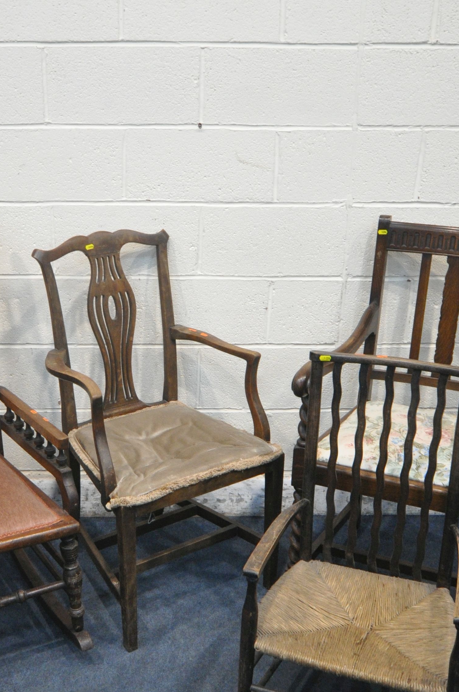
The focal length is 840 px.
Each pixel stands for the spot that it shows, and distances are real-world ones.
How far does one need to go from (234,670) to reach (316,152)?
4.98ft

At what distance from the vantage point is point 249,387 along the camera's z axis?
2.53 meters

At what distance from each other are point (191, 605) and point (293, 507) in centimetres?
57

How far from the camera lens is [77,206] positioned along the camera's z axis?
2.59 meters

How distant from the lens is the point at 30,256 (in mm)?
2625

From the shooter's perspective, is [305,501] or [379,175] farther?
[379,175]

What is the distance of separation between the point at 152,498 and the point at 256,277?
879 mm

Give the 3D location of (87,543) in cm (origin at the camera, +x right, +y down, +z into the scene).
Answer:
(-43, 59, 250)

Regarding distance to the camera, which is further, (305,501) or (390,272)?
(390,272)

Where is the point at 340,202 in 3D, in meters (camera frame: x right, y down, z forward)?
(0.34, -0.45, 2.67)

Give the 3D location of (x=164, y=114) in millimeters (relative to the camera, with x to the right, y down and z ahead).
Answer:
(-197, -698, 2537)

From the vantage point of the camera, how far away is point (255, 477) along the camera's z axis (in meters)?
2.77

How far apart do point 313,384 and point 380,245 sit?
75 centimetres

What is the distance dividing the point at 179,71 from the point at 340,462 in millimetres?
1230

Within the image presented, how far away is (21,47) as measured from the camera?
7.98 ft

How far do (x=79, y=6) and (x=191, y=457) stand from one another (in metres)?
1.33

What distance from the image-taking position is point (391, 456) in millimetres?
2319

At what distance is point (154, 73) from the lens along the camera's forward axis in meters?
2.50

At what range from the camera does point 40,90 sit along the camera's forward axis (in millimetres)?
2472

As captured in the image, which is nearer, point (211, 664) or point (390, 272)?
point (211, 664)

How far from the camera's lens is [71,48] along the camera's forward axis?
2449 millimetres
